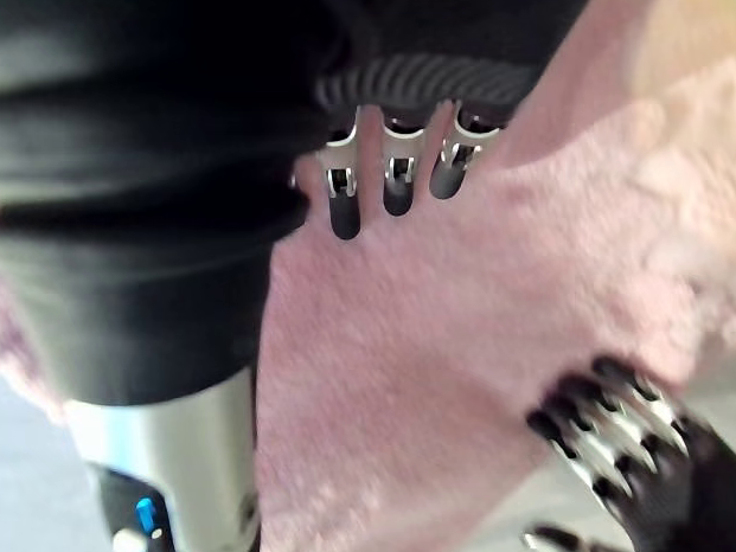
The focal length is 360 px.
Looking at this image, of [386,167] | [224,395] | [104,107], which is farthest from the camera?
[386,167]

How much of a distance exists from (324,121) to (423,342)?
0.171 metres

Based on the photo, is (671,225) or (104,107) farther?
(671,225)

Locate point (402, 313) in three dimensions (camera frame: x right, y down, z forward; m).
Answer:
(0.020, 0.022, 0.212)

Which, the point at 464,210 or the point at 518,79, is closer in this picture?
the point at 518,79

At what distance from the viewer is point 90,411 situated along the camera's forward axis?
58 mm

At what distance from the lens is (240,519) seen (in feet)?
0.249

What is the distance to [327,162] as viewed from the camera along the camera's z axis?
156 millimetres

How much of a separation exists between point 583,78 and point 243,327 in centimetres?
22.8

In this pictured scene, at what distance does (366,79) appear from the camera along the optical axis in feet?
0.239

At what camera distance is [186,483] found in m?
0.065

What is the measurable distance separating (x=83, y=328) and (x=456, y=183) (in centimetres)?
16.7

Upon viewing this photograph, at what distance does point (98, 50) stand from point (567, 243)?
238 millimetres

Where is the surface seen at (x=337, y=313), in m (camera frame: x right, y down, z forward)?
(-0.018, 0.021, 0.201)

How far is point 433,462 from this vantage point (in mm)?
242

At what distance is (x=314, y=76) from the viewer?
0.062 metres

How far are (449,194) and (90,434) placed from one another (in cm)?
17.8

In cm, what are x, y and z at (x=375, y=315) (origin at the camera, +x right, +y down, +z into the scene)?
(0.4, 2.3, 20.7)

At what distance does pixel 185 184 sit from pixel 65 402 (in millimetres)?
47

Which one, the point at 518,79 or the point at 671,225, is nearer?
the point at 518,79

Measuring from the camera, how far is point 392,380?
0.219 metres

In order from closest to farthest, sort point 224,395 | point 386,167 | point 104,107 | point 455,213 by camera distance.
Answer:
1. point 104,107
2. point 224,395
3. point 386,167
4. point 455,213

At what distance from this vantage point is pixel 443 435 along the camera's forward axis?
237 millimetres
